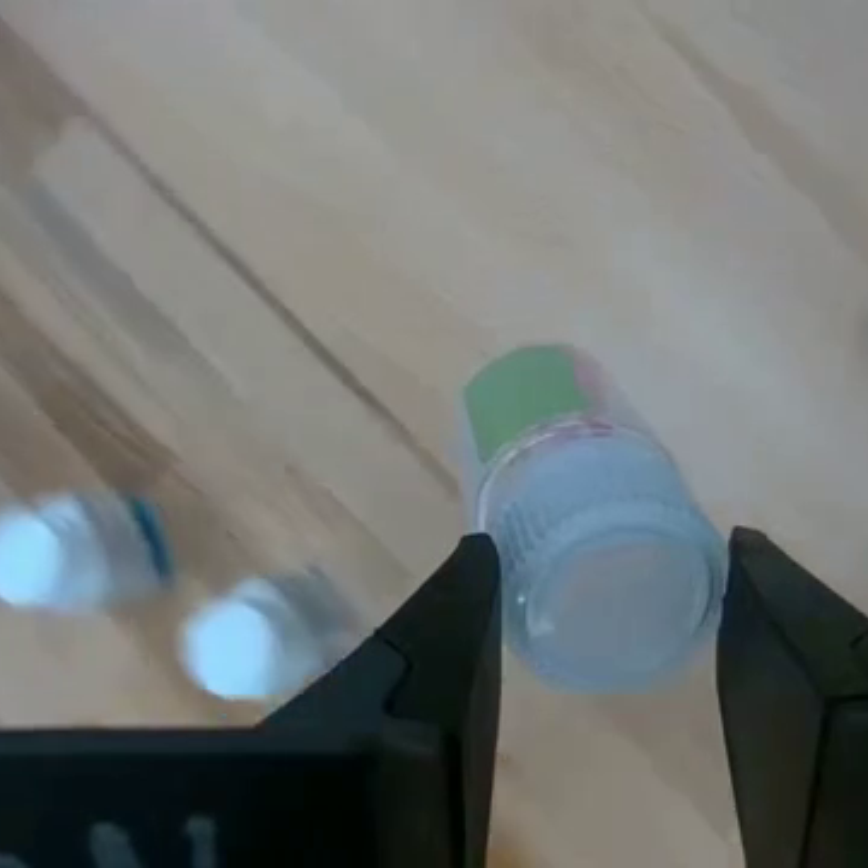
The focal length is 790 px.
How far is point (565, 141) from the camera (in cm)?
24.7
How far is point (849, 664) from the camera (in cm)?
6.9
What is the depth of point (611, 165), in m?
0.243
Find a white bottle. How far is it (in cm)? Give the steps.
Location: (71, 553)
Opposite edges: (73, 495), (73, 611)
Size in pixels = 611 - 495 = 116 px
True size ≈ 5.2 cm
Distance from the camera = focal length × true size / size in pixels = 790 × 5.2 / 116 = 35.4 cm
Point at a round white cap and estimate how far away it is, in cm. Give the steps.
Location: (22, 558)
Opposite edges: (20, 512), (20, 606)
Size in pixels = 606 - 512 = 94 px
True size ≈ 4.0 cm
Distance from the camera = focal length × true size / size in pixels = 790 × 4.0 / 94 = 33.6 cm
